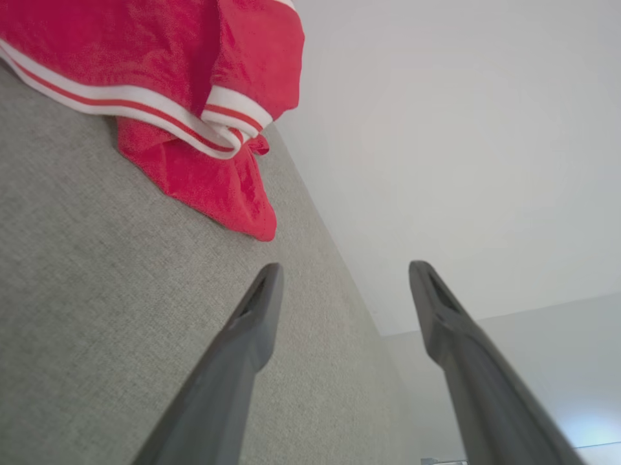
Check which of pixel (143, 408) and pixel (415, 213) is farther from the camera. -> pixel (415, 213)
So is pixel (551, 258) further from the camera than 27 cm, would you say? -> Yes
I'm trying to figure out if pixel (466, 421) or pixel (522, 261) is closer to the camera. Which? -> pixel (466, 421)
